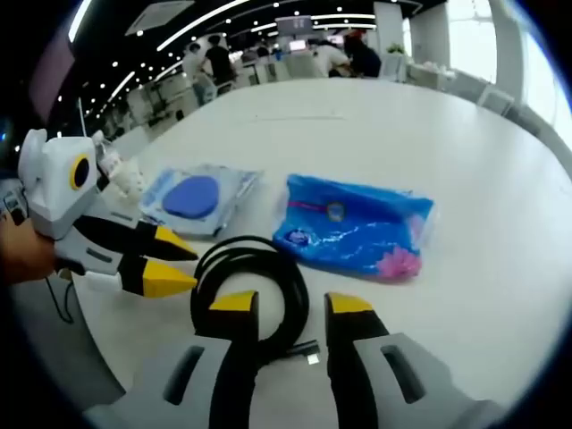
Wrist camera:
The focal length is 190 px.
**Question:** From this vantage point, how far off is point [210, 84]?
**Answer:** 237.5cm

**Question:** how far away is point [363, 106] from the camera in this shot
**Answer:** 40.6cm

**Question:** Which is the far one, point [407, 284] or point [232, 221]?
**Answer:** point [232, 221]

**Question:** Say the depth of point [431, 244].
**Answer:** 14.3cm

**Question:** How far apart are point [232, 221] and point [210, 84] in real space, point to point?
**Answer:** 322.6cm

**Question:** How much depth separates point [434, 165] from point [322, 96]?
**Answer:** 30.2cm

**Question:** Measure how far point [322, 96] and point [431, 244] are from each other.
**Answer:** 54.7cm

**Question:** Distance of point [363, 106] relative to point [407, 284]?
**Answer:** 44.0cm

